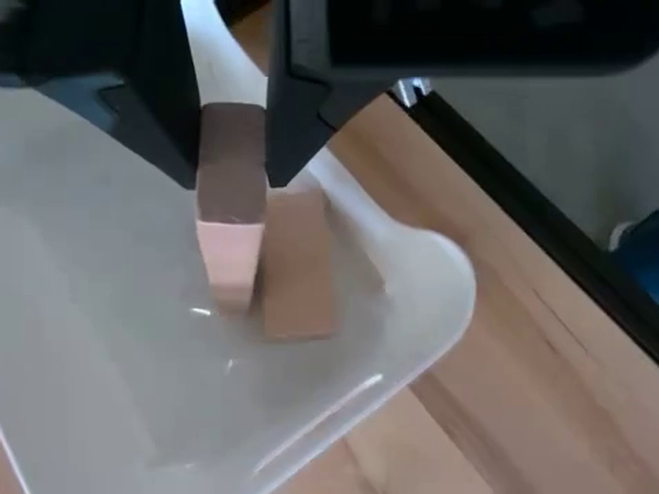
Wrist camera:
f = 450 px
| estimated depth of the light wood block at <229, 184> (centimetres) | 9 |
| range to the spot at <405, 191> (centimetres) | 24 |
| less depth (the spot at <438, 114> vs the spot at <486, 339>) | spot at <486, 339> |
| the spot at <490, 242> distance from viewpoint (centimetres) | 23 |
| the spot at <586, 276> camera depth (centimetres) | 23 |
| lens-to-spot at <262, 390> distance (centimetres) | 20 |
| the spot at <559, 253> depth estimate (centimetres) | 23 |
